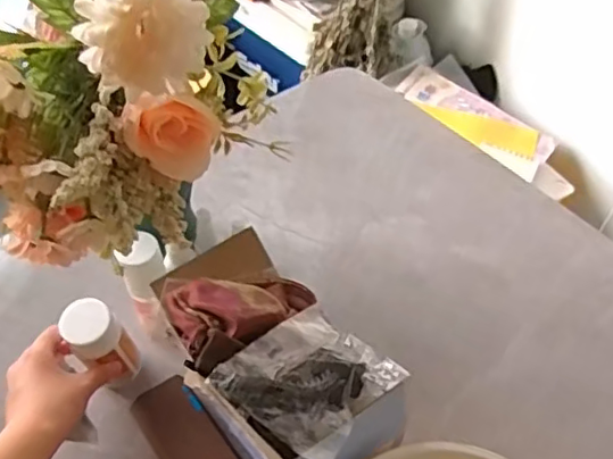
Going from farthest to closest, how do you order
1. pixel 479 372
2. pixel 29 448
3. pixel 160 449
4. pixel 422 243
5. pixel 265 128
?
pixel 265 128
pixel 422 243
pixel 479 372
pixel 160 449
pixel 29 448

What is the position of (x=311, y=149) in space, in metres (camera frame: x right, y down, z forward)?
(0.004, -0.093, 0.834)

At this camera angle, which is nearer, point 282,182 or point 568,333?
point 568,333

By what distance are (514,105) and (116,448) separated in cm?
122.7

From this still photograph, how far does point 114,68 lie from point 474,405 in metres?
0.44

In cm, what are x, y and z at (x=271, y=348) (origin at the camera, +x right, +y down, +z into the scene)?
(-2.8, 9.5, 51.4)

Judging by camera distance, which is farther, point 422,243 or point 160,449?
point 422,243

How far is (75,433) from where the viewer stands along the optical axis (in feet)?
1.70

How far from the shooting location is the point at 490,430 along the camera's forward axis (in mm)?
600

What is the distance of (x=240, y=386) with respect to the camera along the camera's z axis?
47.2 cm

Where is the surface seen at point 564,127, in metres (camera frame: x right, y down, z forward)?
(0.543, -0.204, 1.485)

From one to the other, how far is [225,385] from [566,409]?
0.34m

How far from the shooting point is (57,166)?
0.39 m

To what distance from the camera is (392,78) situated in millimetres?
1531

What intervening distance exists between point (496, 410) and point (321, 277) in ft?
0.72

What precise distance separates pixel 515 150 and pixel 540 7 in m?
0.28

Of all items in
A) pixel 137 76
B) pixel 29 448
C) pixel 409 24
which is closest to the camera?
pixel 137 76

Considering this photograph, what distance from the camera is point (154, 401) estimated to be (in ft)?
1.92

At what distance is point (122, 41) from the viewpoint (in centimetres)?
36.0

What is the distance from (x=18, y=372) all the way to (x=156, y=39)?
305 millimetres

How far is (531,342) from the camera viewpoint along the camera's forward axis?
65.6cm

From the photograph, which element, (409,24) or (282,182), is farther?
(409,24)

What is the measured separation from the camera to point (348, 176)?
803 millimetres
